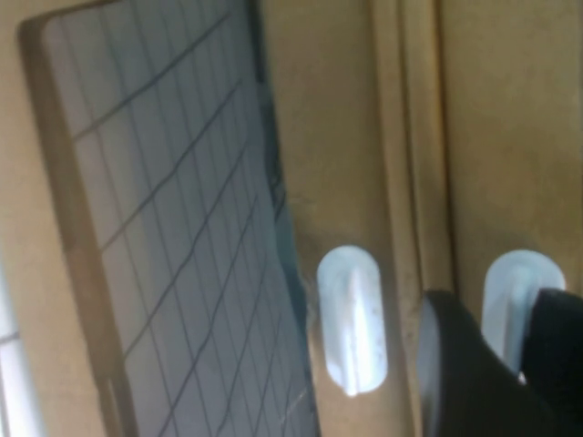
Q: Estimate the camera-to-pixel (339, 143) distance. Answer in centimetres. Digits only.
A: 13.6
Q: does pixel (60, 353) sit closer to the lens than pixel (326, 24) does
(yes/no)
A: no
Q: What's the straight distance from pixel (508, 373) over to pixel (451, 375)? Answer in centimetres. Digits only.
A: 0.8
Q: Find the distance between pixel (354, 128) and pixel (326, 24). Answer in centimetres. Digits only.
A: 2.5
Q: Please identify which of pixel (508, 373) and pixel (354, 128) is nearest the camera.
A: pixel (508, 373)
